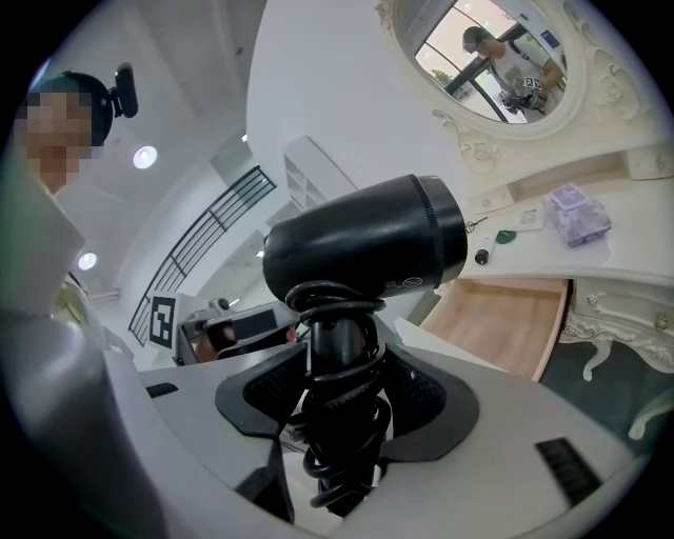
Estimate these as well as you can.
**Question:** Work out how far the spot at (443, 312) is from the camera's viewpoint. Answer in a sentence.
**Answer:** The camera sees the spot at (443, 312) at a depth of 0.419m.

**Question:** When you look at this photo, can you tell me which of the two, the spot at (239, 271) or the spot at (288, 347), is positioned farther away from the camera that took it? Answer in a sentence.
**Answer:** In this photo, of the spot at (239, 271) and the spot at (288, 347), the more distant one is the spot at (239, 271).

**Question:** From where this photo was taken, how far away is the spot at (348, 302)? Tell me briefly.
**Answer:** The depth at the spot at (348, 302) is 0.094m.

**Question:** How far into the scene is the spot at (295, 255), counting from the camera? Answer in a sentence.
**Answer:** The distance from the camera to the spot at (295, 255) is 0.098m.

